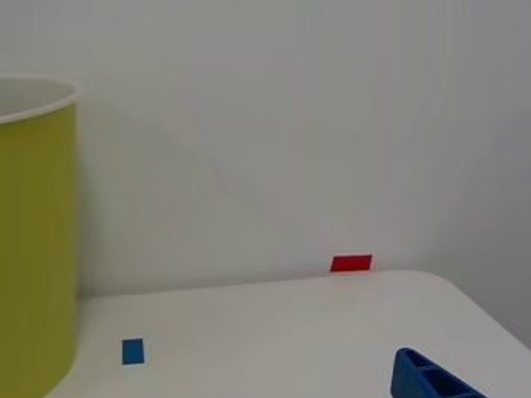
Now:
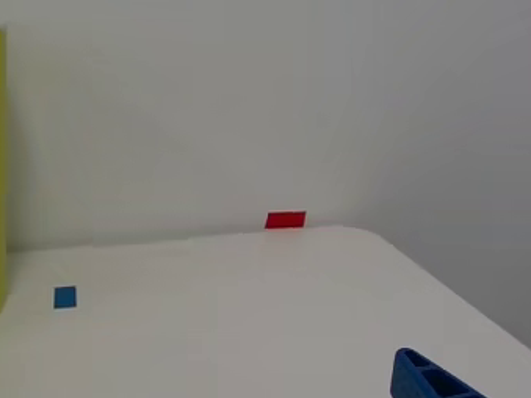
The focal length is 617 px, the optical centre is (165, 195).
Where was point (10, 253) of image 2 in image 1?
[77, 299]
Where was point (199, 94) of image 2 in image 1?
[263, 143]
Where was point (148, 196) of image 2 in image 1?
[211, 243]
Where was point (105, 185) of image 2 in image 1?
[169, 233]
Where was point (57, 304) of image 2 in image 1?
[125, 359]
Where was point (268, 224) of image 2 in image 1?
[334, 268]
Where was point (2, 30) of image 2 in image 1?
[72, 106]
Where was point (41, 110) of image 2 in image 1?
[106, 163]
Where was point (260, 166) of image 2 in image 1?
[325, 211]
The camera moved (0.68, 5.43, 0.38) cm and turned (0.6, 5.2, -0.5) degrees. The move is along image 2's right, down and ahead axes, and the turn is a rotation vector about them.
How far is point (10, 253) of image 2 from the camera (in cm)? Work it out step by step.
Match in image 1: (77, 299)
Lens distortion: small
Without the rotation = (77, 299) rotated by (-0.6, -5.2, 0.5) degrees = (18, 306)
Shift in y = 306 - 253 = 53 px
Pixels from centre = 306 - 195 = 111 px
Depth = (focal length × move down - pixels from centre × move ahead) / shift = (617 × 5.43 - 111 × 0.38) / 53 = (3350.31 - 42.18) / 53 = 3308.13 / 53 = 62.4 cm
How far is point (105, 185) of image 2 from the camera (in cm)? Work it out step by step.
Match in image 1: (169, 233)
Lens distortion: small
Without the rotation = (169, 233) rotated by (-0.6, -5.2, 0.5) degrees = (113, 239)
Shift in y = 239 - 185 = 54 px
Pixels from centre = 239 - 195 = 44 px
Depth = (focal length × move down - pixels from centre × move ahead) / shift = (617 × 5.43 - 44 × 0.38) / 54 = (3350.31 - 16.72) / 54 = 3333.59 / 54 = 61.7 cm
